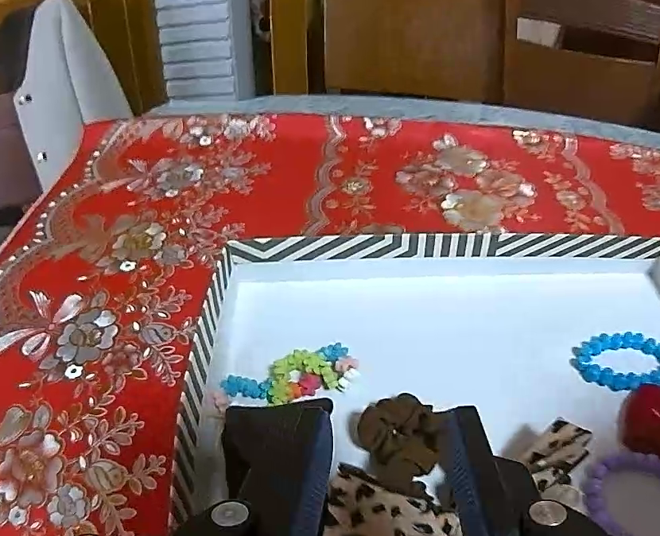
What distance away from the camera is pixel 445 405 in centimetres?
25.5

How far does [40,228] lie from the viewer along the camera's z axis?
41.1 cm

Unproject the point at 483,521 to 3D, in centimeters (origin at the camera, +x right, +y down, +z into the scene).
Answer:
(2.6, 4.4, 7.3)

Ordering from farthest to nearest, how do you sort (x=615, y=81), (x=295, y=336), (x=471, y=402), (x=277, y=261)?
(x=615, y=81) > (x=277, y=261) > (x=295, y=336) > (x=471, y=402)

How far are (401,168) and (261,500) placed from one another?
1.335 feet

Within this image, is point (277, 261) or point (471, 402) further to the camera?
point (277, 261)

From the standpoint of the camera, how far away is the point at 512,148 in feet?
1.610

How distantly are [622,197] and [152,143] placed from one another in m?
0.506

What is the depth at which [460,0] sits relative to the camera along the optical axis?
2.717ft

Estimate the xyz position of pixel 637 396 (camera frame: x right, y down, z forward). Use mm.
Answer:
(177, 74, 237)

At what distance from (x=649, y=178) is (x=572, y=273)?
0.783ft

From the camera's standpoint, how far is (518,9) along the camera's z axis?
2.559ft

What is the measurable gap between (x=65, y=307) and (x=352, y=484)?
0.896ft

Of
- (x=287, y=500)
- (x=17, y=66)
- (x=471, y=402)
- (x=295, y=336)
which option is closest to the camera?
(x=287, y=500)

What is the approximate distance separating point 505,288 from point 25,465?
0.332m

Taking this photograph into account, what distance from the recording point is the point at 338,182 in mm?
440

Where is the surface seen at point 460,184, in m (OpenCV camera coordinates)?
(0.118, -0.078, 0.434)

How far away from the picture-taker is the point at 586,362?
0.268 m

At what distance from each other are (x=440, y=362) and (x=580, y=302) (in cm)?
11.9

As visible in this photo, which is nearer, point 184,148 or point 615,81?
point 184,148

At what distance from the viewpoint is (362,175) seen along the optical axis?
1.469 ft

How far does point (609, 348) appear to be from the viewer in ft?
0.909
